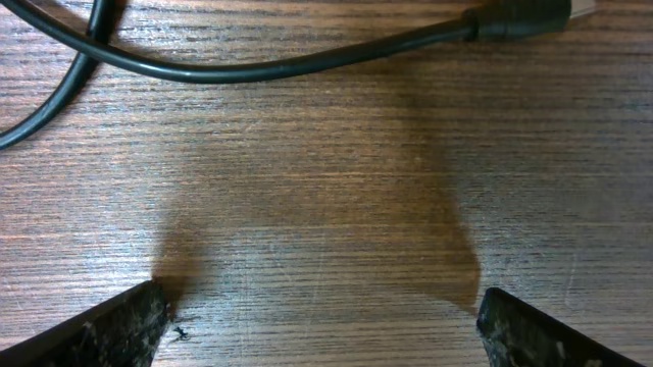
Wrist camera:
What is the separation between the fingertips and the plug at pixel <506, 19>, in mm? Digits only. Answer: 83
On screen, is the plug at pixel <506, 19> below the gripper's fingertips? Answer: no
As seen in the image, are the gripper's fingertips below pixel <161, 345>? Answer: no
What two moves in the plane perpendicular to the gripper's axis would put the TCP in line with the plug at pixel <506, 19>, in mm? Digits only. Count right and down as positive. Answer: [39, -73]
